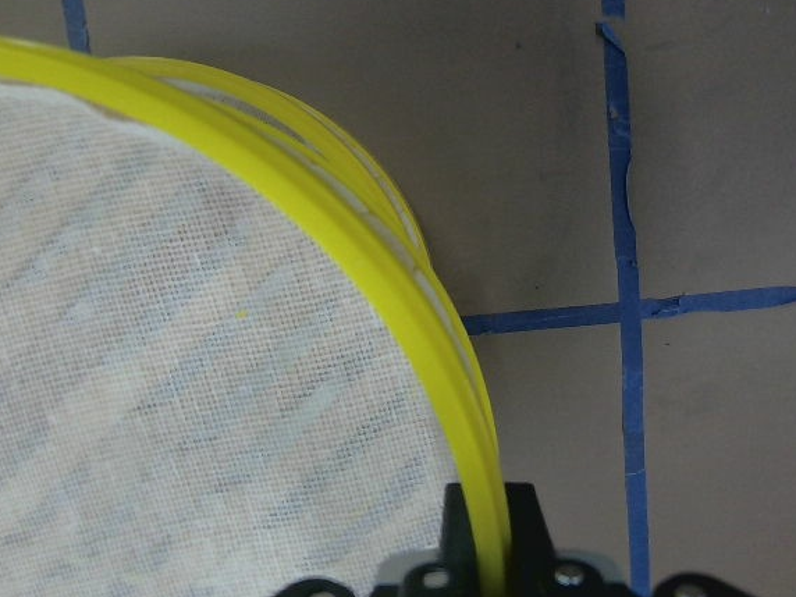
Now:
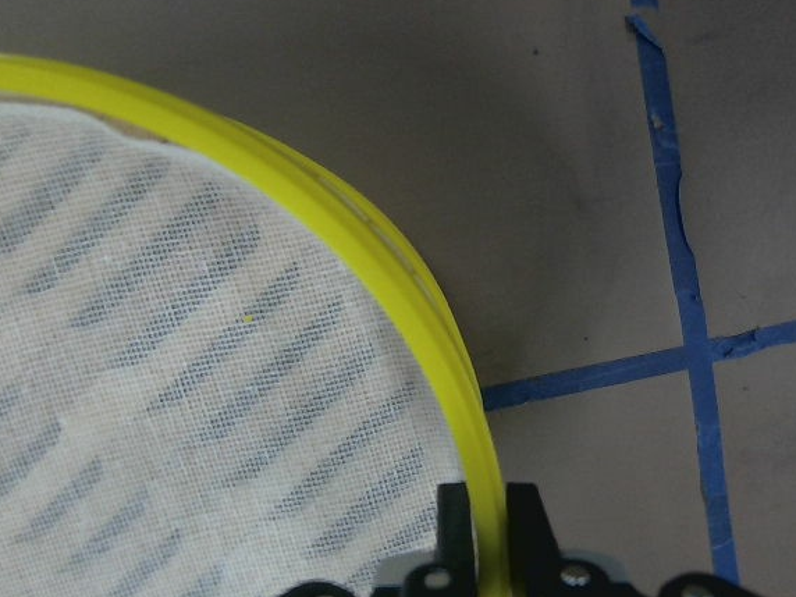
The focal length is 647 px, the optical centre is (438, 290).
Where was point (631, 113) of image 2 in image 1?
[592, 104]
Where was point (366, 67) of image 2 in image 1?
[379, 46]
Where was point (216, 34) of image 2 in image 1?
[262, 8]
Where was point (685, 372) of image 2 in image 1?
[617, 324]
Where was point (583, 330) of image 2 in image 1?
[536, 280]
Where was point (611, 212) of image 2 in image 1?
[568, 184]
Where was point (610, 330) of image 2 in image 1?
[558, 282]
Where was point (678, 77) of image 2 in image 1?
[635, 77]
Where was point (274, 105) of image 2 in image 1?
[303, 70]
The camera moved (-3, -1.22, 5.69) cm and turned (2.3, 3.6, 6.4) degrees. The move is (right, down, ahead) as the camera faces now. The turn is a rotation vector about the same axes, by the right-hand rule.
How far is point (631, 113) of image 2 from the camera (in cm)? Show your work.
Match in image 1: (592, 104)
Lens distortion: small
Without the rotation = (592, 104) rotated by (-2.3, -3.6, -6.4) degrees = (529, 120)
Parallax in x = 529 - 631 = -102 px
Pixels from centre = 529 - 438 = 91 px
Depth = (focal length * move right - pixels from centre * move ahead) / parallax = (647 * (-3) - 91 * 5.69) / (-102) = (-1941 - 517.79) / (-102) = -2458.79 / (-102) = 24.1 cm
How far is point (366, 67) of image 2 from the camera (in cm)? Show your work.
Match in image 1: (379, 46)
Lens distortion: small
Without the rotation = (379, 46) rotated by (-2.3, -3.6, -6.4) degrees = (314, 83)
Parallax in x = 314 - 366 = -52 px
Pixels from centre = 314 - 438 = -124 px
Depth = (focal length * move right - pixels from centre * move ahead) / parallax = (647 * (-3) - (-124) * 5.69) / (-52) = (-1941 - (-705.56)) / (-52) = -1235.44 / (-52) = 23.8 cm
